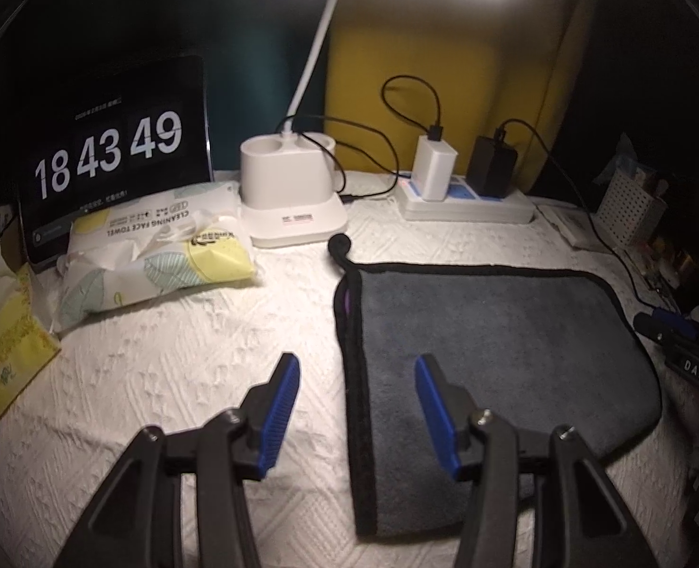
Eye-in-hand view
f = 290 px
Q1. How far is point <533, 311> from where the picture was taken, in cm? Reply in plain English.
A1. Roughly 21.4 cm.

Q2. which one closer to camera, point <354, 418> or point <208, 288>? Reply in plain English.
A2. Point <354, 418>, I think.

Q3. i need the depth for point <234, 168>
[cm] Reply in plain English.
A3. Roughly 29.8 cm.

